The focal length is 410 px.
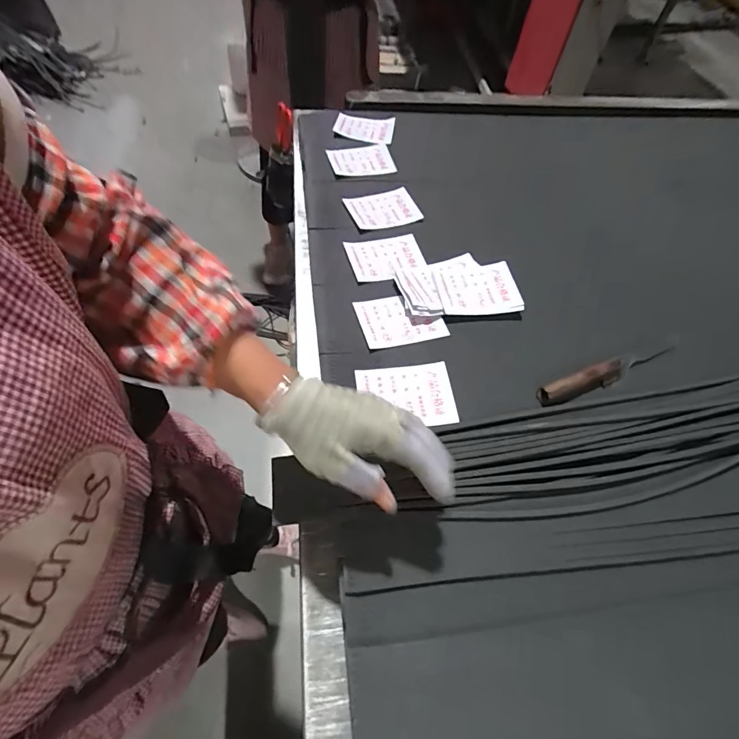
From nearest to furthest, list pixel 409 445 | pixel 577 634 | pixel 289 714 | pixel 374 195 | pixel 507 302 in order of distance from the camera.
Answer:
pixel 409 445 → pixel 577 634 → pixel 507 302 → pixel 374 195 → pixel 289 714

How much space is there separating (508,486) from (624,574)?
0.124m

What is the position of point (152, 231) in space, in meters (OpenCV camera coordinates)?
(-0.168, -0.107, 0.319)

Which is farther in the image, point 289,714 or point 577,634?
point 289,714

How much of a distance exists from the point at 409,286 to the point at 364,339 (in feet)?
0.313

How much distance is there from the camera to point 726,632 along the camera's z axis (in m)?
0.355

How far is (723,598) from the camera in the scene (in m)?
0.371

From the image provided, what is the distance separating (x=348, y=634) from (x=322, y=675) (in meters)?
0.066

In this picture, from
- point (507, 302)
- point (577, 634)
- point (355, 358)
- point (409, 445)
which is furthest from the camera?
point (507, 302)

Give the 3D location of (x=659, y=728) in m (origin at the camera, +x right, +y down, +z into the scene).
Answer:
(0.224, 0.277, 0.319)

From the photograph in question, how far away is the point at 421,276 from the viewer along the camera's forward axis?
53.6 centimetres

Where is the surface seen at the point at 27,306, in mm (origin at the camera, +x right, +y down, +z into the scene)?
(-164, -30, 198)

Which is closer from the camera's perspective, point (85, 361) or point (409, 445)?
point (85, 361)

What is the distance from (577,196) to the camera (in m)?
0.945

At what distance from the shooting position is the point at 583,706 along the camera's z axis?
323mm

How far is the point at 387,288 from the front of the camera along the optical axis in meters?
0.530

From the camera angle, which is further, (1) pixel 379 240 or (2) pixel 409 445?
(1) pixel 379 240

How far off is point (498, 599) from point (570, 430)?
7.41 inches

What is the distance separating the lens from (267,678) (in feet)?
3.233

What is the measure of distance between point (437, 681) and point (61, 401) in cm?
33.2

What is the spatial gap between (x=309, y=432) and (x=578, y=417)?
310 mm

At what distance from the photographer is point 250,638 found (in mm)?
1015

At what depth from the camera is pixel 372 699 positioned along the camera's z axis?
1.031 ft
